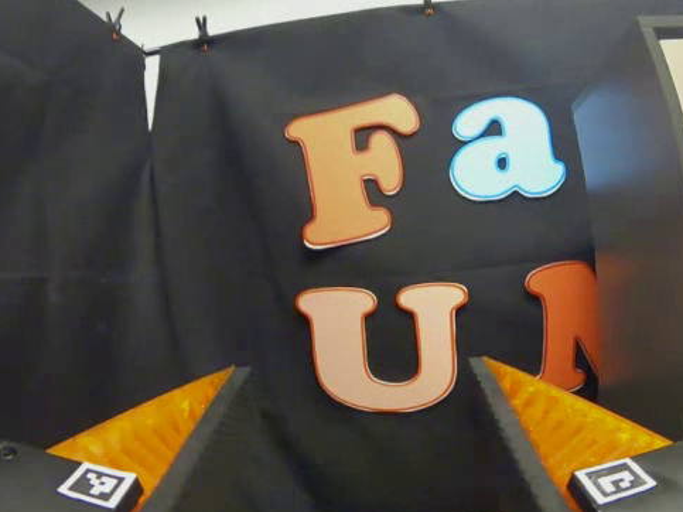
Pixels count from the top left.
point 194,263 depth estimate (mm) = 924
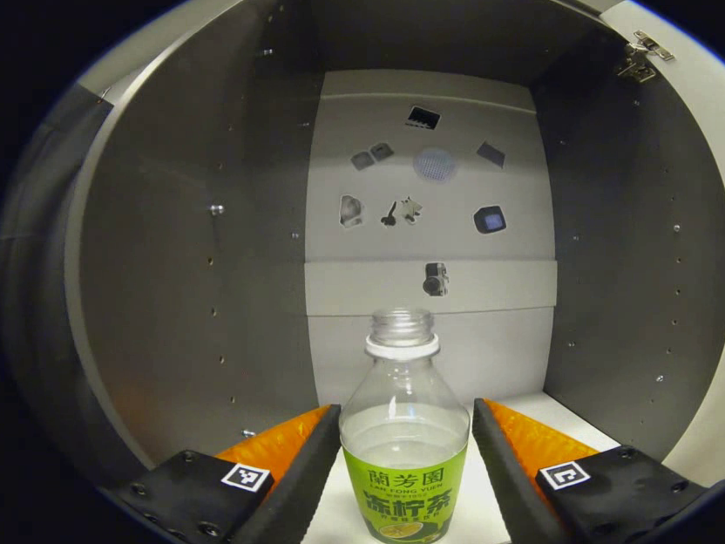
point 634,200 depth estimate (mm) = 167
